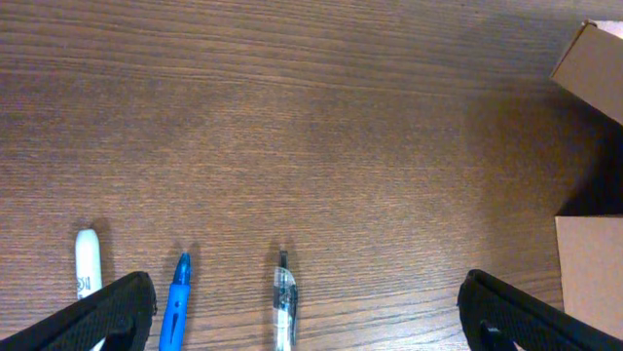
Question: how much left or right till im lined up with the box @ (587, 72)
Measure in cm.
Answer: 18.1 centimetres right

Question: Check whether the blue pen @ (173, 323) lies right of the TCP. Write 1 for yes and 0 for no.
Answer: 0

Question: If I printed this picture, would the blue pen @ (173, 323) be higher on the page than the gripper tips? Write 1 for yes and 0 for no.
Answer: 0

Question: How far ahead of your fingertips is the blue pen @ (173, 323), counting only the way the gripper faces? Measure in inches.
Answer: 1.9 inches

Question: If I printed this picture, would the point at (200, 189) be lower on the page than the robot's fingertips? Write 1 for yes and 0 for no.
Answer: 0

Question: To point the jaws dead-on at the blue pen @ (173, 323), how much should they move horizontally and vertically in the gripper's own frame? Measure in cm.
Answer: 7.5 centimetres left, 7.5 centimetres down

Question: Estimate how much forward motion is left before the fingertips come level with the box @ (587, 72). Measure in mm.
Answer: 144 millimetres

